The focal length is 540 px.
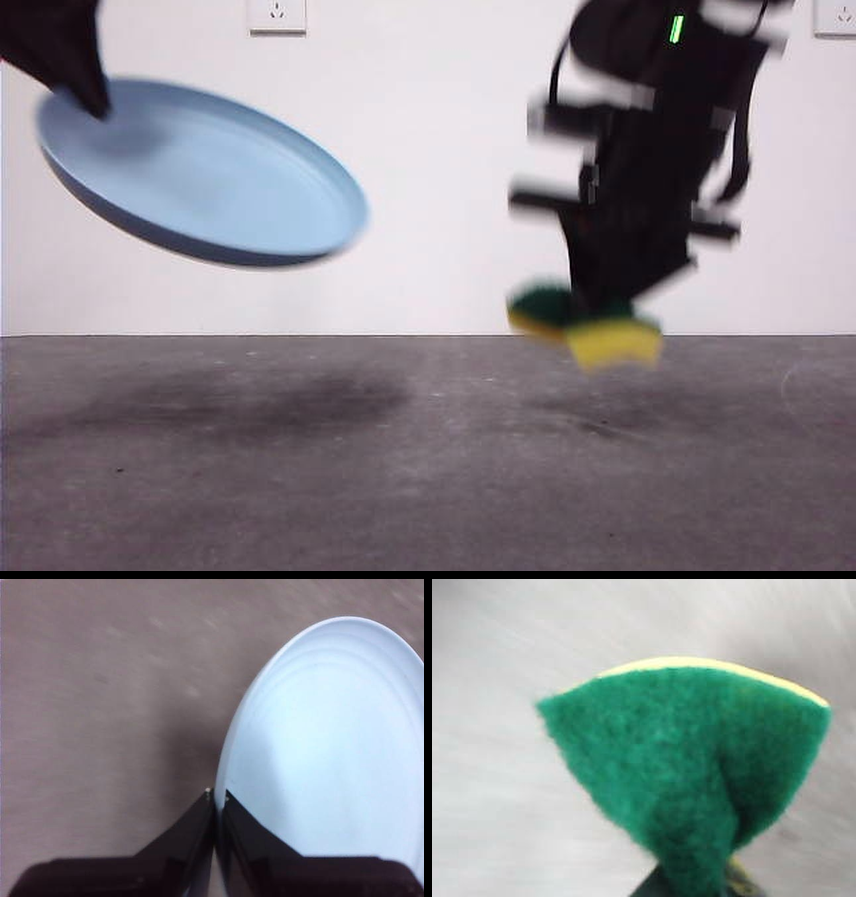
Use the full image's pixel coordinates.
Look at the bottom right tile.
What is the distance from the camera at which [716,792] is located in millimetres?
105

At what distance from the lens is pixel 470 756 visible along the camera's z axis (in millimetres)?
205

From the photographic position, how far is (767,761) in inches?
4.39

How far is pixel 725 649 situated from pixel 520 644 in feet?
0.248

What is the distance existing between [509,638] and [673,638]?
0.198 ft

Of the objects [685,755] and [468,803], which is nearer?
[685,755]

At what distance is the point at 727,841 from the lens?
0.348 feet

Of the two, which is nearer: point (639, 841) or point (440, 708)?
point (639, 841)

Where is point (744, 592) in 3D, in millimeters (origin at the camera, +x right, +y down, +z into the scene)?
(37, -54, 199)

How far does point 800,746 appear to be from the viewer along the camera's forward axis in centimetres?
11.9

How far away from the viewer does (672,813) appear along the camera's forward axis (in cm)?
10.3

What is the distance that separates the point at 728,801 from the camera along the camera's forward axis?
0.108 m

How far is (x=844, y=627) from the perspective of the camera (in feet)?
0.626

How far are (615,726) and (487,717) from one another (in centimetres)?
10.9

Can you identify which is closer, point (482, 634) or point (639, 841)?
point (639, 841)

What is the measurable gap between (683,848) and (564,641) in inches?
4.84

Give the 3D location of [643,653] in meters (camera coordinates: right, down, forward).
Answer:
(0.000, -0.031, 0.203)

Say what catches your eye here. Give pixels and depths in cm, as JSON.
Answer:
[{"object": "sponge", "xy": [687, 751], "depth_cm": 10.4}]
